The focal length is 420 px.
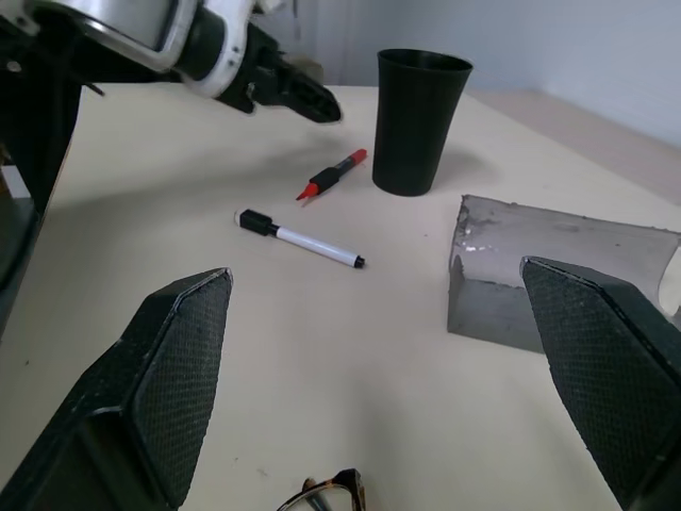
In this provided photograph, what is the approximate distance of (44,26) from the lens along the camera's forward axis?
0.249 metres

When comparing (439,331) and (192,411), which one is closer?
(192,411)

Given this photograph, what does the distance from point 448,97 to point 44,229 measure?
327 mm

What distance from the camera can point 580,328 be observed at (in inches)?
3.11

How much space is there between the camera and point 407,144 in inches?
14.28

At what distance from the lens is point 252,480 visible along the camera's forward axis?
0.177 m

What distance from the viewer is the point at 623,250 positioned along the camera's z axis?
29.4 centimetres

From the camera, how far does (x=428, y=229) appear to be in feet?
1.153

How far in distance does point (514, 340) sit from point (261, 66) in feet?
0.845

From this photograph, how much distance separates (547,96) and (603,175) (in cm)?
35.2

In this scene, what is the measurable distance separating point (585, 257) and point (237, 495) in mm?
274

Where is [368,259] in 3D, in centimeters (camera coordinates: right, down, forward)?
(2.4, 0.4, 31.0)

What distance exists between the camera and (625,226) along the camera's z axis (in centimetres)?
28.6

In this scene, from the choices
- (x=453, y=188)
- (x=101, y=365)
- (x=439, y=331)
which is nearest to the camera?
(x=101, y=365)

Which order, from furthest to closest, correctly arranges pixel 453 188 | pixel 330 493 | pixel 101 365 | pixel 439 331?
pixel 453 188
pixel 439 331
pixel 330 493
pixel 101 365

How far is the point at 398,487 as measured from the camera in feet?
0.587

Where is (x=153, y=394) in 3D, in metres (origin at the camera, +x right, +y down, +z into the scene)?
(-0.027, 0.021, 0.061)

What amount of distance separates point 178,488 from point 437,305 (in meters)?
0.228

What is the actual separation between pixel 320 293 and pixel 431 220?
0.138m

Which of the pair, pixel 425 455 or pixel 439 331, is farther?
pixel 439 331

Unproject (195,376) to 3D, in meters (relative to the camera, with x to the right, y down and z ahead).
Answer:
(-0.026, 0.022, 0.076)

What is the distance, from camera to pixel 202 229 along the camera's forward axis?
1.059ft

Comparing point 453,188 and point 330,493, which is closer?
point 330,493
